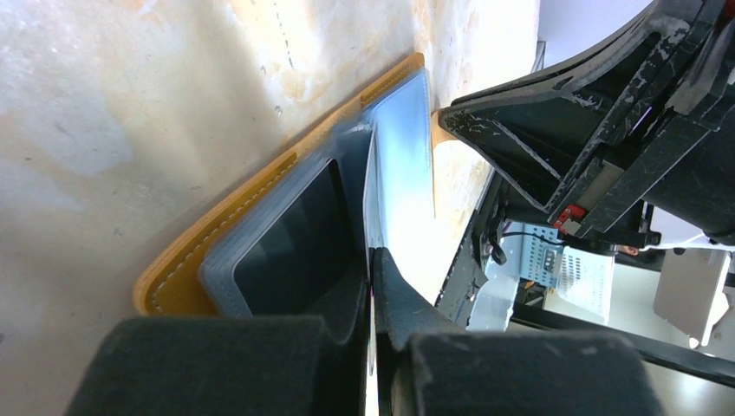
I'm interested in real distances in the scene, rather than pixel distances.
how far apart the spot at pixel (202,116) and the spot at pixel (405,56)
approx 4.5 inches
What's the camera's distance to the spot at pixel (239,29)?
3.7 inches or so.
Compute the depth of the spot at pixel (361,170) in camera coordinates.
Around 5.8 inches.
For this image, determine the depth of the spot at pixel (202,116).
The spot at pixel (202,116) sits about 3.5 inches away.
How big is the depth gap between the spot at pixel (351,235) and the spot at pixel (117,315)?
The gap is 2.7 inches.
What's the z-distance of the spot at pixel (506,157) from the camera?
About 8.1 inches from the camera.
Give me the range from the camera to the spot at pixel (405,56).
It's roughly 7.0 inches from the lens.
